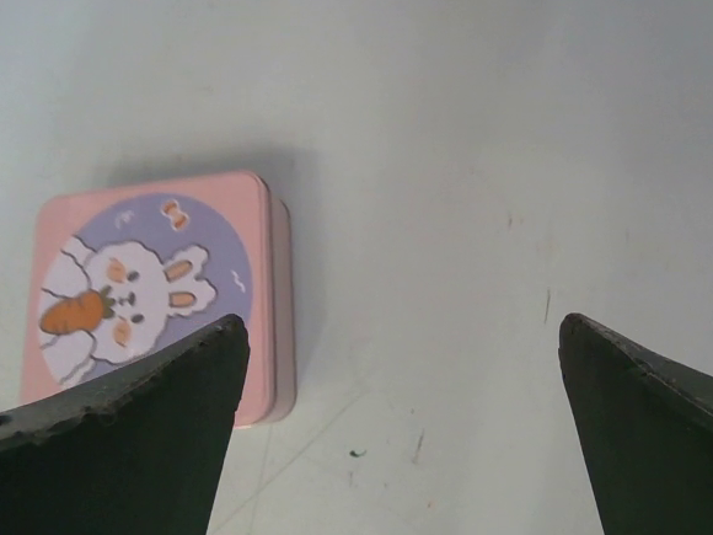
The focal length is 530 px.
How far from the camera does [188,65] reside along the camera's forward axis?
0.506 meters

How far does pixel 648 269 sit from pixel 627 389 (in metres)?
0.327

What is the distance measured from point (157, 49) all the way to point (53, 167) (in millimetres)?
146

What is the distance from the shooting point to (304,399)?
410mm

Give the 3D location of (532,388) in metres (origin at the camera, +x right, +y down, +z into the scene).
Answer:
(0.129, 0.088, 0.377)

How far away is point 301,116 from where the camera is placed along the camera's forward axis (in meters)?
0.470

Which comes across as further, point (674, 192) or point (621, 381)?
point (674, 192)

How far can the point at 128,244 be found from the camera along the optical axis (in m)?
0.404

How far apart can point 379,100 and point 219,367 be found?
372 millimetres

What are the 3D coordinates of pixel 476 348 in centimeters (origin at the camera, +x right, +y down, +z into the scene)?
(9.0, 6.1, 39.2)

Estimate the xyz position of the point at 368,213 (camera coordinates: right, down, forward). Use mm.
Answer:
(11, -44, 435)

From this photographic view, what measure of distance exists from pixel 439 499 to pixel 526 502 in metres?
0.061

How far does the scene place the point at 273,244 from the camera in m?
0.395

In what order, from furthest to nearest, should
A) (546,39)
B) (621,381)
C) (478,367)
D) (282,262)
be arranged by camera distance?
1. (546,39)
2. (282,262)
3. (478,367)
4. (621,381)

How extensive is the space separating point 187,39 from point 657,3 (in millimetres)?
427

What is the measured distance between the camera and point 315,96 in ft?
1.547

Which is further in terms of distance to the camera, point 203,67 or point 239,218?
point 203,67

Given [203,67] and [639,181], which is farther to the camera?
[203,67]

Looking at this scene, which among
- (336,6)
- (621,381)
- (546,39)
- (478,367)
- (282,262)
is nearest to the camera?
(621,381)

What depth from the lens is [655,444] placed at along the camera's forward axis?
0.088m

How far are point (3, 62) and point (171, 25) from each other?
17.6 centimetres

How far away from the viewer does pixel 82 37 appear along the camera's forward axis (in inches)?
21.23

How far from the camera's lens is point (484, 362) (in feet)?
1.274
